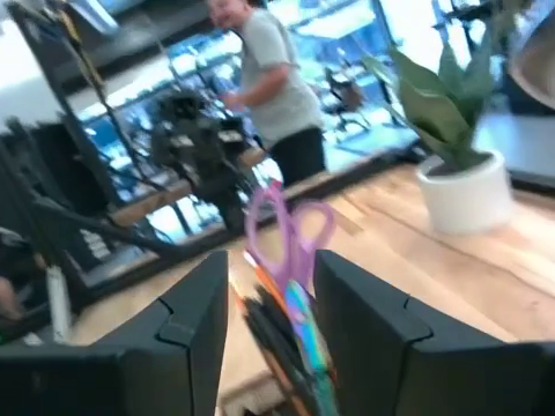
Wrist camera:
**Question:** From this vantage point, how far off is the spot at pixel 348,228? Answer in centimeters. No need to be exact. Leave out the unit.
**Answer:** 61

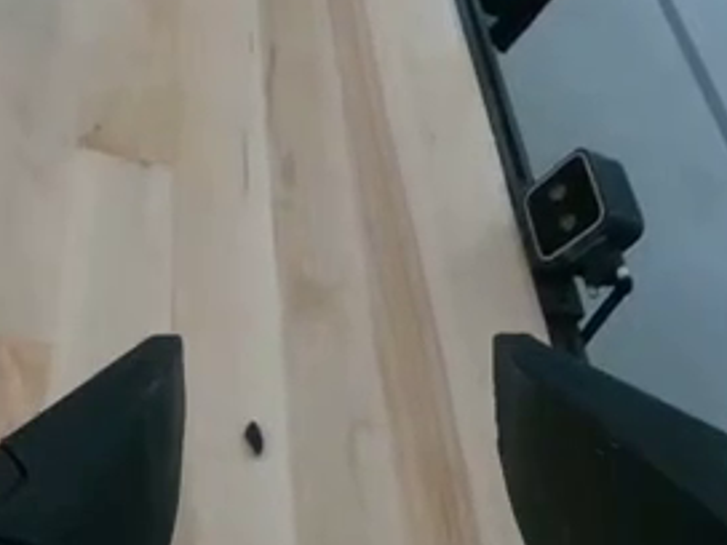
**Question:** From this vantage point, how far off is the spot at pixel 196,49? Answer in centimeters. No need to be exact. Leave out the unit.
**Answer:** 41

